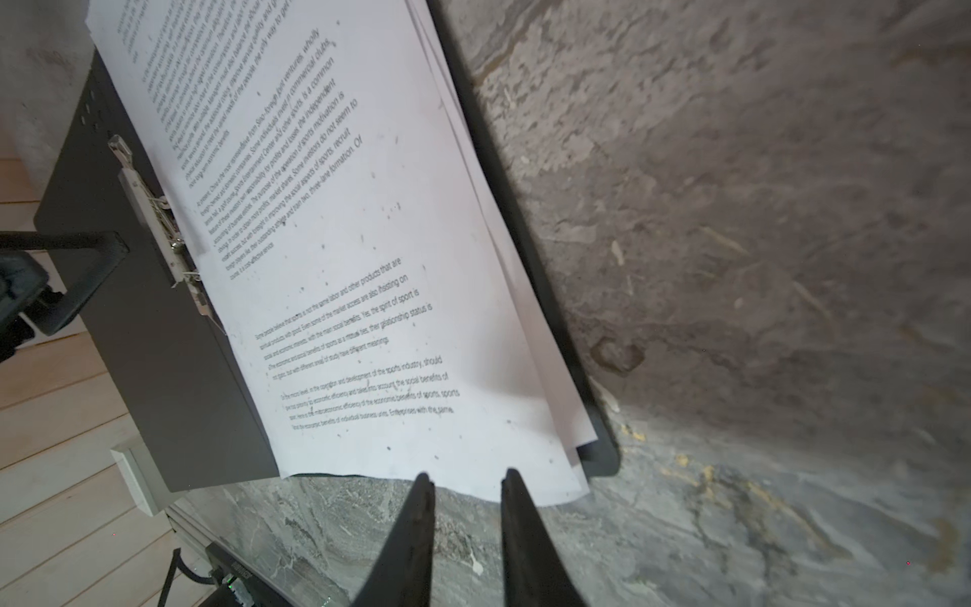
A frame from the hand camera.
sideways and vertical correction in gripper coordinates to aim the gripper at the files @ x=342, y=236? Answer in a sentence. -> Go 2 in left and 2 in up.
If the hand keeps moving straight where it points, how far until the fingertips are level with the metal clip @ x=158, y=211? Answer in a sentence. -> It's 7 in.
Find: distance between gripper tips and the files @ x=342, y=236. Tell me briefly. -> Approximately 4 in.
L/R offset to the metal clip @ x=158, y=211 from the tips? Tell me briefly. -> Just about 8 in left.
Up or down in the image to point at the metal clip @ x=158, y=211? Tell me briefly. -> Up, in the image.
